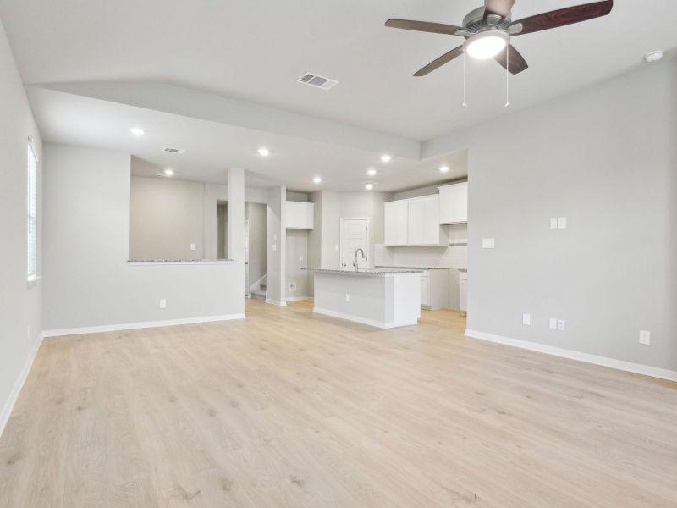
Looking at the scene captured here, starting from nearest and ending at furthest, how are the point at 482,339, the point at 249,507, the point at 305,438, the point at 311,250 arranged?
1. the point at 249,507
2. the point at 305,438
3. the point at 482,339
4. the point at 311,250

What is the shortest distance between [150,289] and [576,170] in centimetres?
588

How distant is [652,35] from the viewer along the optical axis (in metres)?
3.09

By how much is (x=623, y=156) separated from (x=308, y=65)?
3.25 metres

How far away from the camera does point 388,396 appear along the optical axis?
298 cm

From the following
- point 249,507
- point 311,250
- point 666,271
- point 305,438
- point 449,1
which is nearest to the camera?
point 249,507

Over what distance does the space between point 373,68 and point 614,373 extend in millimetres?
3726

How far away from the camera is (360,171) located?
6973 millimetres

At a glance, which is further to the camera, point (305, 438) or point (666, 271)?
point (666, 271)

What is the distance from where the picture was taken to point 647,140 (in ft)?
11.9

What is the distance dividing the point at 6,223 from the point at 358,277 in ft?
14.5

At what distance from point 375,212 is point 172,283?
4937 millimetres

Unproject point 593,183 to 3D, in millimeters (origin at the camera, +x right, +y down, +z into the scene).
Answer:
(2697, -747, 4004)

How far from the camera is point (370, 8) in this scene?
2756 millimetres

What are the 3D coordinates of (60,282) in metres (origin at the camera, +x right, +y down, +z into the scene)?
(-3.81, 0.39, 5.19)

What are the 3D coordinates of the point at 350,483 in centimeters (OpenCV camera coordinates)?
(6, 111, 184)

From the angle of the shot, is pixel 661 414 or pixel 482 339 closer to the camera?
pixel 661 414

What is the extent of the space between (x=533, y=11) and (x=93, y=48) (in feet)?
11.5

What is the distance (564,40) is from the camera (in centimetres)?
319

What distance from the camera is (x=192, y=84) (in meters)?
4.02

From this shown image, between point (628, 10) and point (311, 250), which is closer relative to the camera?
point (628, 10)

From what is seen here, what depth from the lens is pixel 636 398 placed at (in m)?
2.99

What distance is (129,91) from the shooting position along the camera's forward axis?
3869 millimetres
